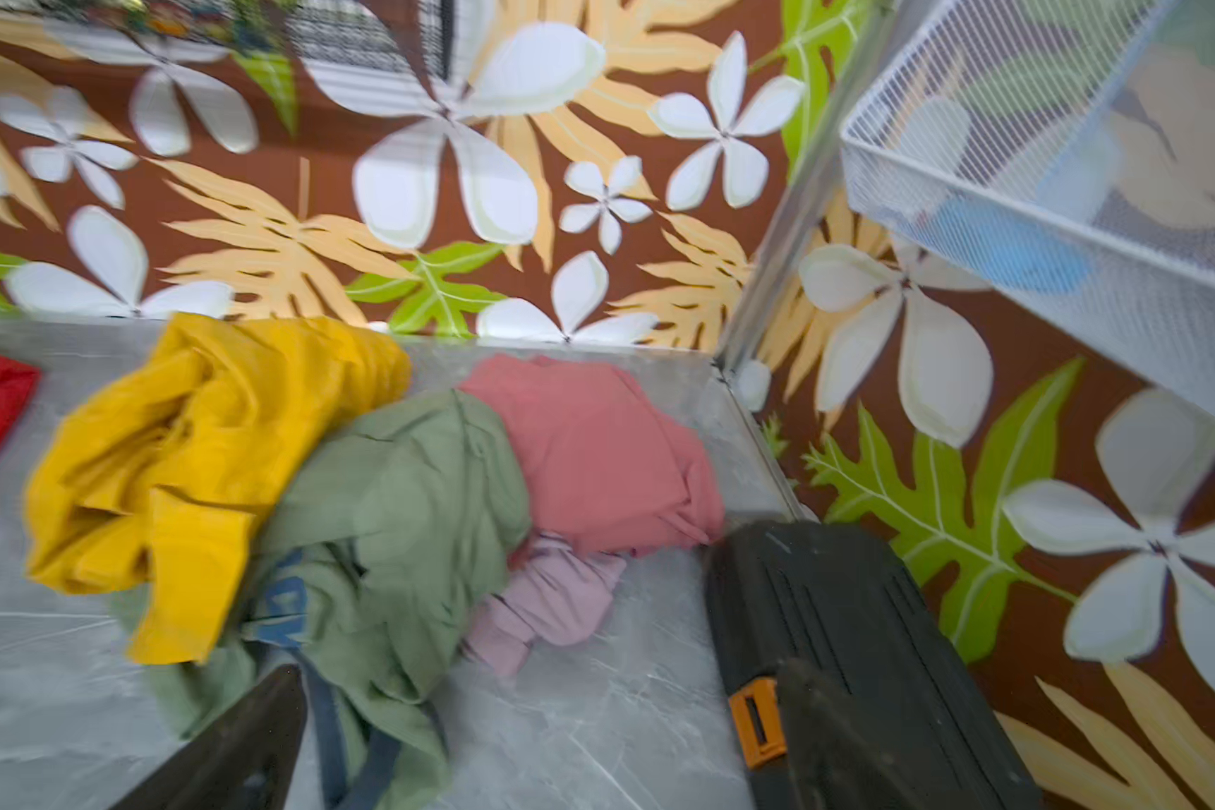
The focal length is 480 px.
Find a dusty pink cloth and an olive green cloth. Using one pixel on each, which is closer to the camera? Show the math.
Dusty pink cloth: pixel (556, 598), depth ≈ 34.3 cm
Olive green cloth: pixel (401, 513), depth ≈ 28.1 cm
Compare the depths: 28.1 < 34.3
Closer: olive green cloth
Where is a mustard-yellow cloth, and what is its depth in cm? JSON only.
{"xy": [156, 486], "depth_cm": 26.8}
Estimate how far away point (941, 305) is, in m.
0.370
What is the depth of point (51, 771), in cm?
26.2
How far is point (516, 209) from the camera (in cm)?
50.4
